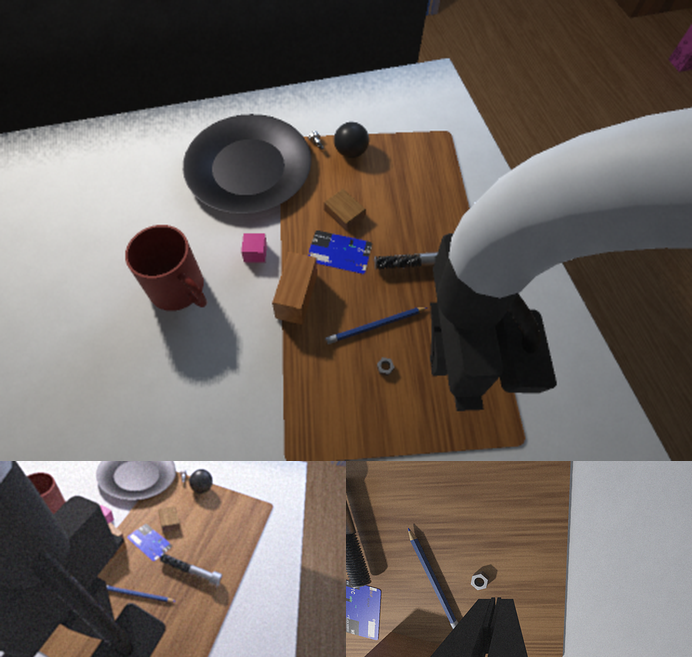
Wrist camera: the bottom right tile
Measured only along the gripper's pointing direction, how far away from the fingertips is the pencil @ (432, 578) (cm)?
12.3
What forward advance puts the fingertips level with the nut @ (478, 584) (cm)?
12.4
how much sideways and how much vertical for the gripper to target the card @ (362, 610)
Give it in cm. Count right and up as positive.
[-20.7, -9.7]
Sideways move to line up with the pencil @ (432, 578), please. Give it in cm. Positive means right.
-9.7
Tell the distance of the fingers tips to the bolt @ (354, 553). Give it in cm.
21.3
Which way, and how far, should the hand shift sideways to be centered on the nut @ (478, 584) (cm)? Positive means right.
-4.2
